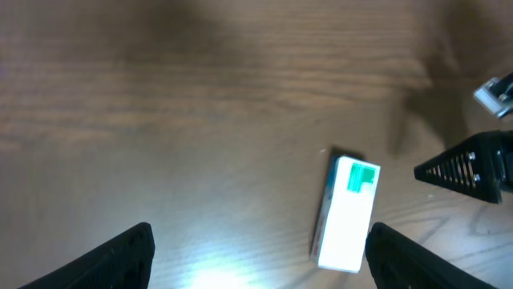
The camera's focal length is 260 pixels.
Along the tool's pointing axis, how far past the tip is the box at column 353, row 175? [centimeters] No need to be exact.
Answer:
18 centimeters ahead.
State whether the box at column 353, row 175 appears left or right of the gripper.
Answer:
That's right.
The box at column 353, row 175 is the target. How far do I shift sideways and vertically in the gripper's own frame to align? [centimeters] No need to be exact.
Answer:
Move 11 centimeters right and 9 centimeters down.
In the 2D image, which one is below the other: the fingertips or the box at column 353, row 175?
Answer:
In the 2D image, the fingertips are below the box at column 353, row 175.
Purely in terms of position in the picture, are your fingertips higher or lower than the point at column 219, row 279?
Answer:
In the picture, the fingertips appear higher than the point at column 219, row 279.
